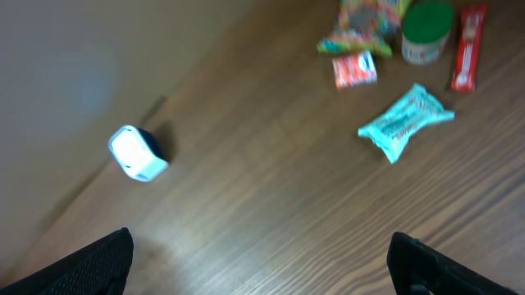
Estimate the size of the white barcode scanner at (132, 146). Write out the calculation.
Physical size ≈ 14.6 cm
Endpoints: (120, 128), (155, 177)
Size in the image = √((155 − 120)² + (177 − 128)²) = 60 px
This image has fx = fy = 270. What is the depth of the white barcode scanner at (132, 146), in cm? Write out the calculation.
Depth = focal length × physical size ÷ size in the image = 270 × 14.6 ÷ 60 = 65.7 cm
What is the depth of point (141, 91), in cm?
68.3
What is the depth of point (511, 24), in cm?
43.5
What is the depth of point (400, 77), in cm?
48.8
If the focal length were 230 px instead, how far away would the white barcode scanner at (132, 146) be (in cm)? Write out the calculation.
Depth = focal length × physical size ÷ size in the image = 230 × 14.6 ÷ 60 = 56.0 cm
